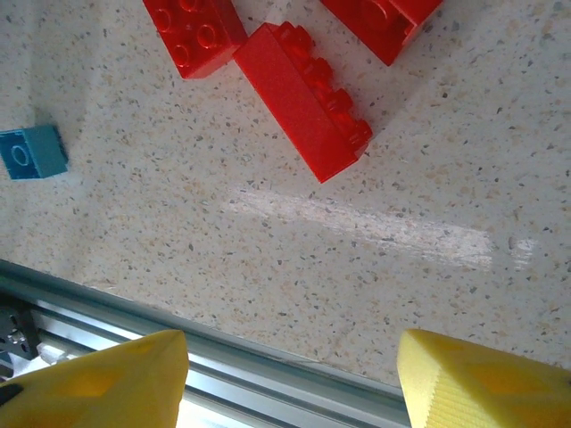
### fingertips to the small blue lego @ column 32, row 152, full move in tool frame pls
16.0 cm to the left, 1.4 cm up, 14.1 cm forward

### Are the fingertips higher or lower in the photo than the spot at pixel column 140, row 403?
higher

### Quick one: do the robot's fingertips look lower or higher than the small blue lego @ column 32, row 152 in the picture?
lower

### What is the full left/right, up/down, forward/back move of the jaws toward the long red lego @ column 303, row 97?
0.5 cm to the right, 5.4 cm up, 7.4 cm forward

